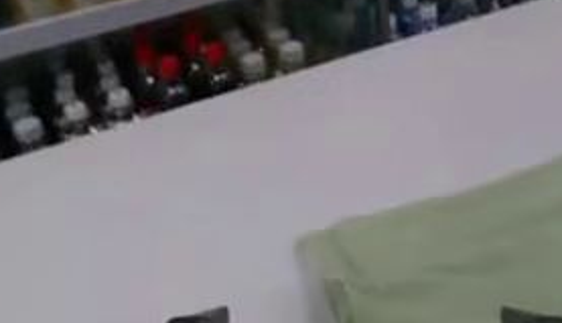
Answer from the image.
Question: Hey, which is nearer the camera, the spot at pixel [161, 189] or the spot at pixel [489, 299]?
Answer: the spot at pixel [489, 299]

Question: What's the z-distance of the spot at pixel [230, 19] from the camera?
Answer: 49.0 inches

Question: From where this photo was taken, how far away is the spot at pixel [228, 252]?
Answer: 14.5 inches

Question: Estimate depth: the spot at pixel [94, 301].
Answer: 13.8 inches

